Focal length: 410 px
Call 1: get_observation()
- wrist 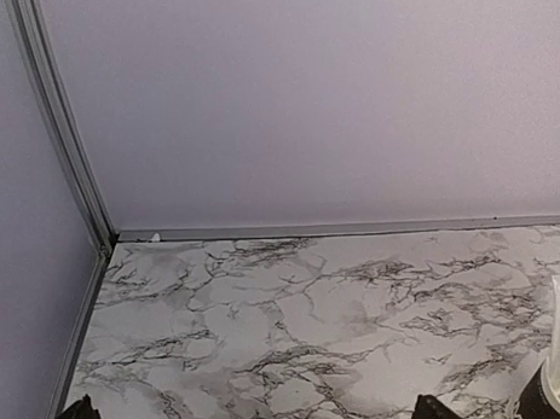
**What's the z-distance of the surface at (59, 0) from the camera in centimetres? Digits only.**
40.0

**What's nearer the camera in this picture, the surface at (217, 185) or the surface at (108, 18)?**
surface at (108, 18)

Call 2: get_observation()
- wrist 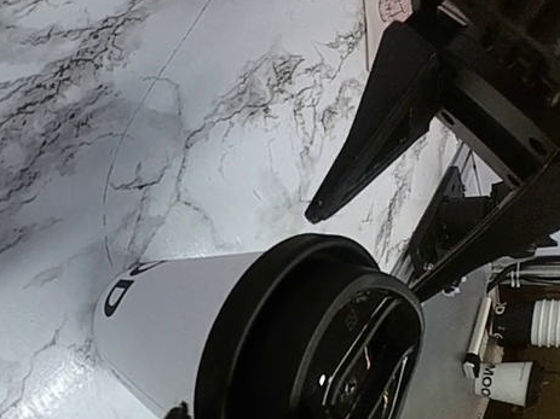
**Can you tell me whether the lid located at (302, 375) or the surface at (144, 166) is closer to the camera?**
lid located at (302, 375)

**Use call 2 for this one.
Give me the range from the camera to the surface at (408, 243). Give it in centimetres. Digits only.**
41.5

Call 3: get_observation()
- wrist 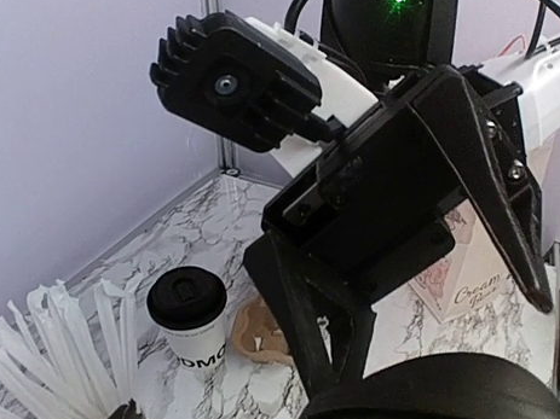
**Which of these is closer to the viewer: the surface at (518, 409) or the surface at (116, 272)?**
surface at (518, 409)

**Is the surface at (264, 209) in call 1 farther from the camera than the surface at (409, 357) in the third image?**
Yes.

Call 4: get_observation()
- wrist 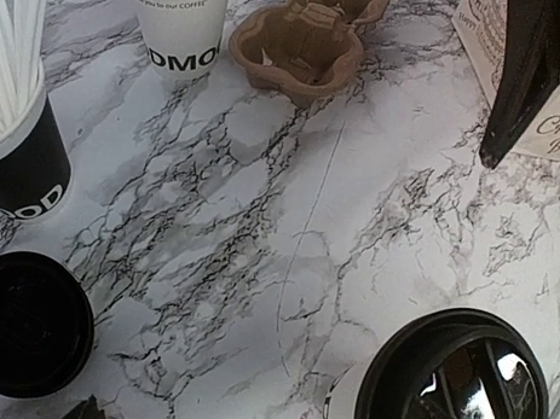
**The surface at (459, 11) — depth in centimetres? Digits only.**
43.4

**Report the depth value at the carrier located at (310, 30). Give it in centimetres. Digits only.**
34.7

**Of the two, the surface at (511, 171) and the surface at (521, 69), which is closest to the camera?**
surface at (521, 69)

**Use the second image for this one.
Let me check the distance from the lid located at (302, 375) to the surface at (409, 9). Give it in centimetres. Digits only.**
36.6

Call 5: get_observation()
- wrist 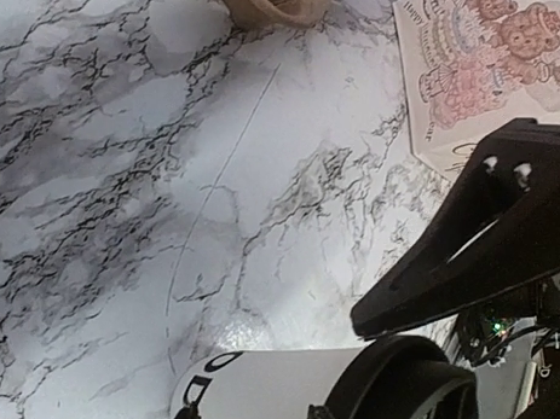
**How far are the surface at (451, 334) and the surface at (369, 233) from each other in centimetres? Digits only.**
17.2

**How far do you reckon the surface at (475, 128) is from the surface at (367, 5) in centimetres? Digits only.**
17.9

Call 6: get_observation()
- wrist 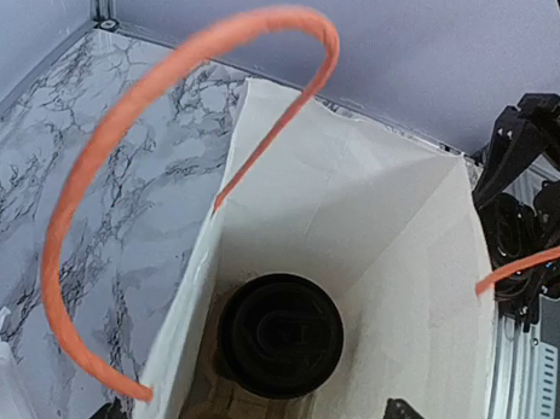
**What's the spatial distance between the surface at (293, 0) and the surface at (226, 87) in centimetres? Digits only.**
16.6

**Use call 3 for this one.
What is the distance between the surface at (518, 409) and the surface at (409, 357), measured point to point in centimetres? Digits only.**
45.7

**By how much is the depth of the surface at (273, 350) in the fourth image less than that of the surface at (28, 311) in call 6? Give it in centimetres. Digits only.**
9.5

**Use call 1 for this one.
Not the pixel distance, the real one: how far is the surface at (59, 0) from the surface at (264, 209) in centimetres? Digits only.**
40.8

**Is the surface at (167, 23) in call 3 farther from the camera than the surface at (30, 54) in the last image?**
Yes.

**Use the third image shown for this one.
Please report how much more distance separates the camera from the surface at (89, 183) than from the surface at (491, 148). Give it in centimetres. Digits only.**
51.2

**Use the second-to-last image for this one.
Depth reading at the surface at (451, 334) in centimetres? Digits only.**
38.5

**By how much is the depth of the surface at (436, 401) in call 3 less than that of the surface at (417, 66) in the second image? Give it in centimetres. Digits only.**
5.3

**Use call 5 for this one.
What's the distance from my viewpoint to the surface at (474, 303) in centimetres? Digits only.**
9.2

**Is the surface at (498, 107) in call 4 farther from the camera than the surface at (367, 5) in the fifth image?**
No.

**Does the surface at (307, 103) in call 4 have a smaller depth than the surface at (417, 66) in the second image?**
No.

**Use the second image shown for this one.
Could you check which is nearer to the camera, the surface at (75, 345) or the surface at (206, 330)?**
surface at (206, 330)

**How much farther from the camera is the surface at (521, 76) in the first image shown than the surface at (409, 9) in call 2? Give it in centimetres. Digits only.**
12.3

